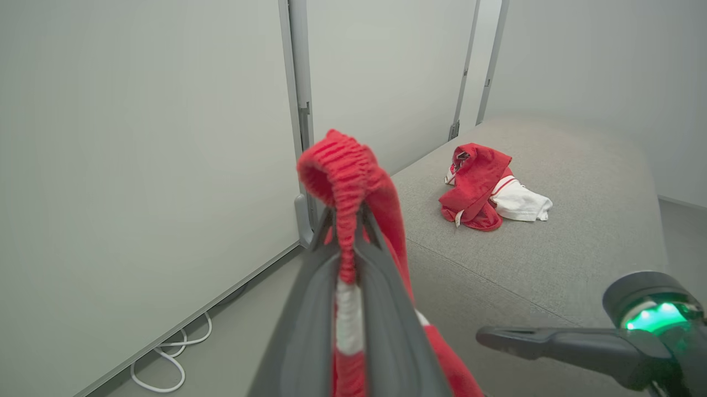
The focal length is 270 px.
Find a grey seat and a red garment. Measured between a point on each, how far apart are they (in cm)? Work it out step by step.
Grey seat: at (523, 274), depth ≈ 40.0 cm
Red garment: at (479, 163), depth ≈ 47.5 cm
Gap in the image plane ≈ 17.8 cm
Depth gap = 47.5 - 40.0 = 7.5 cm
Total distance = √(gap in the image plane² + depth gap²) = √(17.8² + 7.5²) = 19.3 cm
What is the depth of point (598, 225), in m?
0.470
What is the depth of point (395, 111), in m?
1.053
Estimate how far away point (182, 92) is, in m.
0.483
